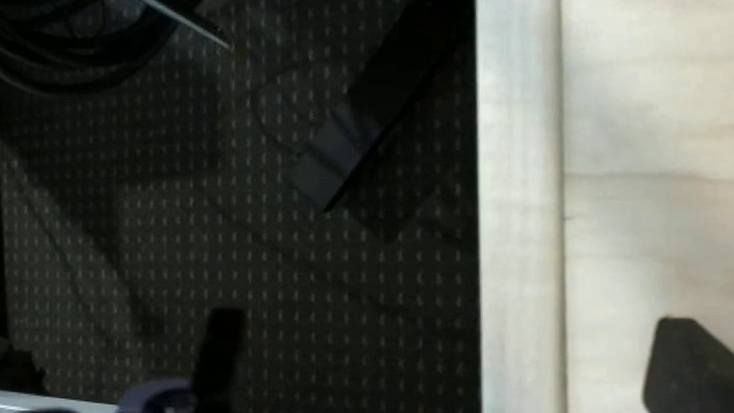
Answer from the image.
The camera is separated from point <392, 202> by 0.960 m.
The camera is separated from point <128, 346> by 1.143 m.
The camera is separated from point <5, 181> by 1.273 m.
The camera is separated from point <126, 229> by 1.152 m.
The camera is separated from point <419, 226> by 0.942 m.
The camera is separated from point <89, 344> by 1.178 m.
